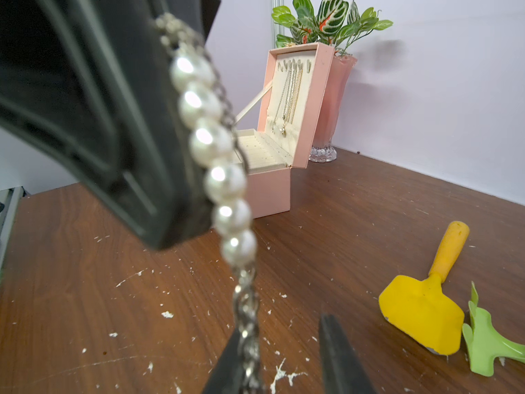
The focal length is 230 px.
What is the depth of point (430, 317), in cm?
23.5
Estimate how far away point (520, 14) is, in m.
0.386
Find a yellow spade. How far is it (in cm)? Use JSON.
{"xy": [416, 307], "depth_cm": 24.6}
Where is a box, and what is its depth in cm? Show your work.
Position in the image: (276, 152)
Edge pixels: (256, 217), (296, 45)
Span in the image = √((296 - 256)² + (217 - 45)²) = 177 px
Actual span ≈ 30.0 cm
Distance = focal length · actual span / span in the image = 230 · 30.0 / 177 = 39.0 cm
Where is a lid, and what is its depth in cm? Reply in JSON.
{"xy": [313, 55], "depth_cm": 37.1}
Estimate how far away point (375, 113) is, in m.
0.617
